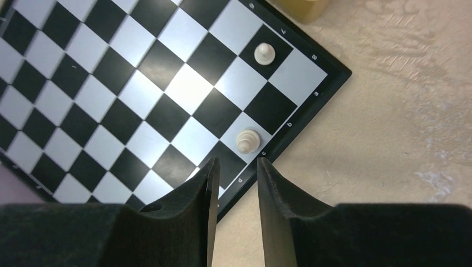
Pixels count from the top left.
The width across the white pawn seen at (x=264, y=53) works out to 1.6 centimetres.
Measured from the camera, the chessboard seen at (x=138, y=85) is 21.0 centimetres away.
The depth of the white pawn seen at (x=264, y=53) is 18.4 centimetres.
